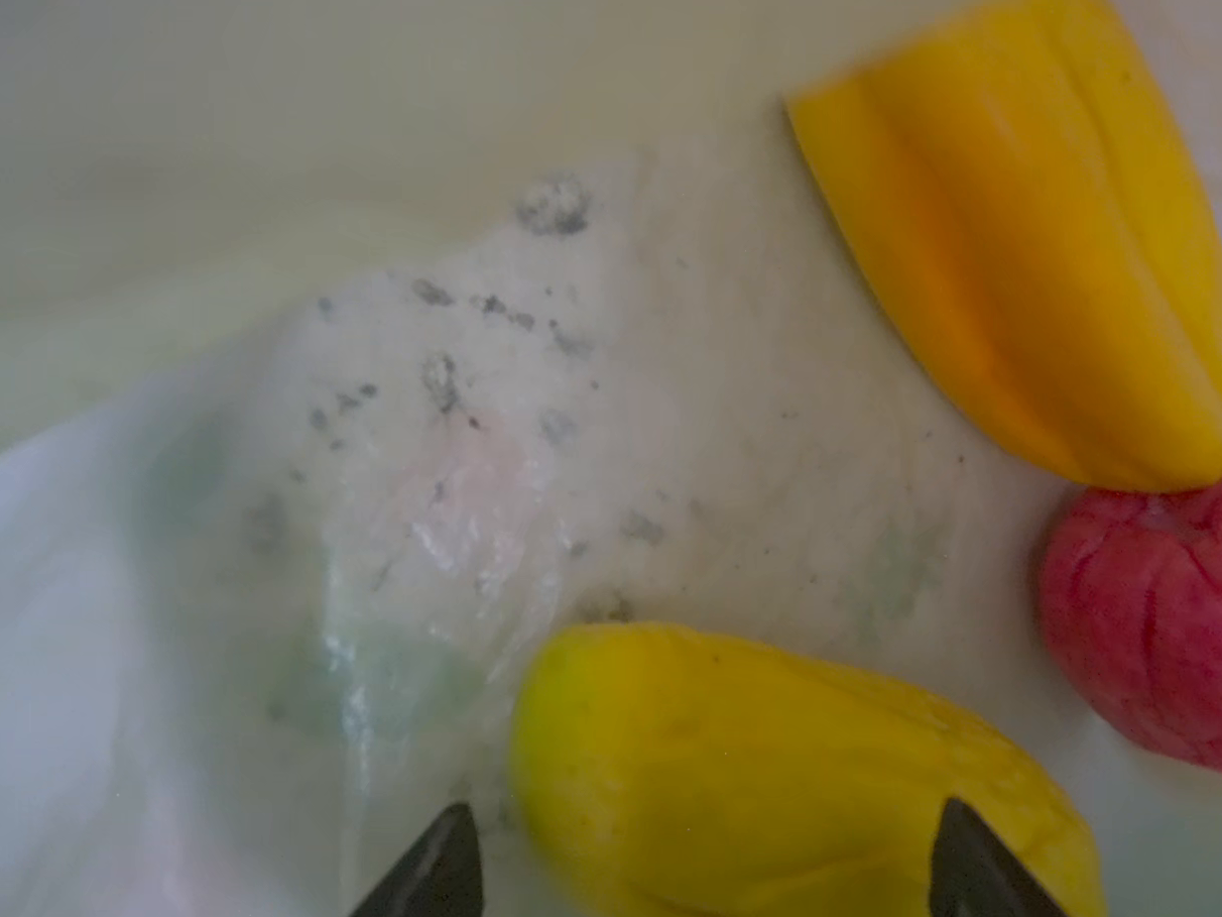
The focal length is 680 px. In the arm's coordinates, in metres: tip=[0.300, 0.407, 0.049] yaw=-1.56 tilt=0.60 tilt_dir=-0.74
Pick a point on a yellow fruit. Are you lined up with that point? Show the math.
Yellow fruit: at (784, 818)
Spot straight below the gripper: (682, 821)
Error right in the image: about 0.015 m
Error up in the image: about -0.001 m
Image right, in the arm's axes = (cos(yaw), sin(yaw)) = (cos(-1.56), sin(-1.56)) = (0.011, -1.000)
Image up, in the arm's axes = (-sin(yaw), cos(yaw)) = (1.000, 0.011)
Move = error right * image right + error up * image up = 0.015 * (0.011, -1.000) + (-0.001) * (1.000, 0.011) = (-0.001, -0.015) m
Goal = tip + move = (0.300, 0.407) + (-0.001, -0.015) = (0.299, 0.392) m
Length of the move = sqrt((-0.001)^2 + (-0.015)^2) = 0.015 m
Lined up (within 0.02 m)? 0.015 < 0.02, so yes
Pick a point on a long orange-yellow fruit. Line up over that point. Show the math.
Long orange-yellow fruit: at (1033, 251)
Spot straight below the gripper: (682, 821)
Error right in the image: about 0.065 m
Error up in the image: about 0.081 m
Image right, in the arm's axes = (cos(yaw), sin(yaw)) = (cos(-1.56), sin(-1.56)) = (0.011, -1.000)
Image up, in the arm's axes = (-sin(yaw), cos(yaw)) = (1.000, 0.011)
Move = error right * image right + error up * image up = 0.065 * (0.011, -1.000) + 0.081 * (1.000, 0.011) = (0.082, -0.064) m
Goal = tip + move = (0.300, 0.407) + (0.082, -0.064) = (0.382, 0.343) m
Length of the move = sqrt(0.082^2 + (-0.064)^2) = 0.104 m
Already lined up (within 0.02 m)? 0.104 >= 0.02, so no
